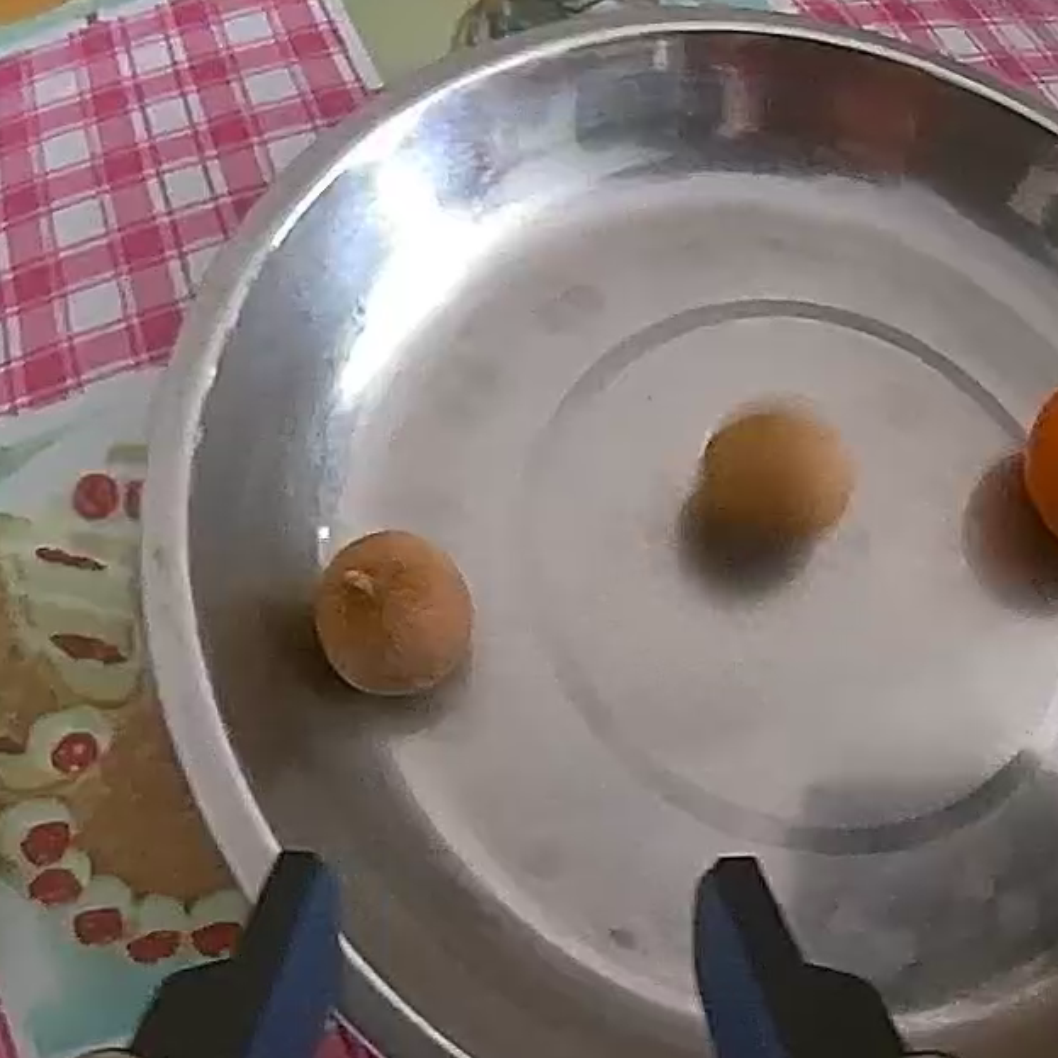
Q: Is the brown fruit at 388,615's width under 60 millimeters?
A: yes
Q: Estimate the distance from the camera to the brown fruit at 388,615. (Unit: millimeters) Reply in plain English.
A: It's about 158 millimeters away.
